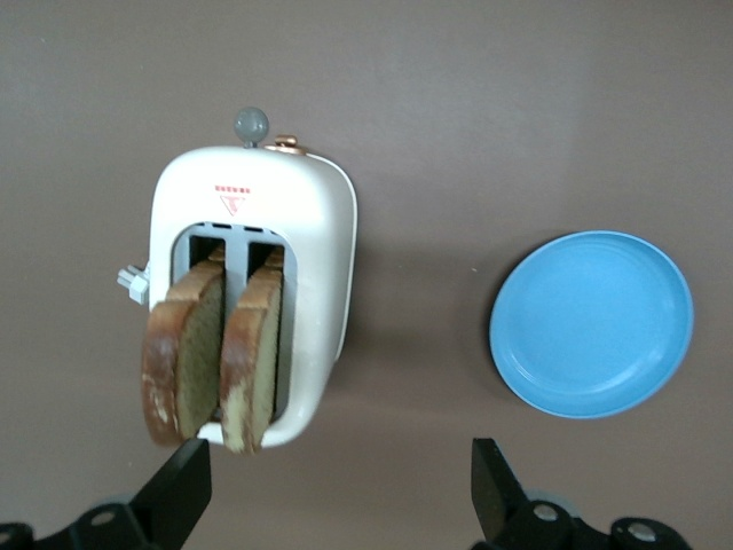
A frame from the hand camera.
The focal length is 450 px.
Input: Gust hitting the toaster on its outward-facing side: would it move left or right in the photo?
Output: Right.
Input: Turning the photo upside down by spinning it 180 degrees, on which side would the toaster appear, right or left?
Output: Right.
